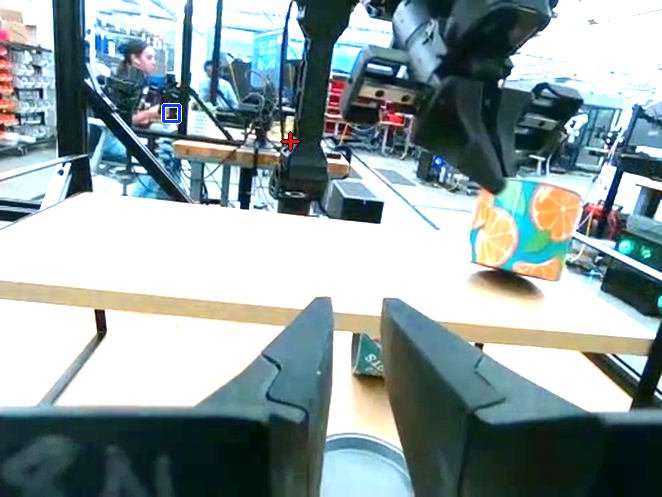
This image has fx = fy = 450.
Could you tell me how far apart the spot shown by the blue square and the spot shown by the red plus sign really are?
Roughly 5.4 ft.
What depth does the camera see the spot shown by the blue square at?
Maybe 7.1 ft.
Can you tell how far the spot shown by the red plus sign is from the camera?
I'd say 2.4 ft.
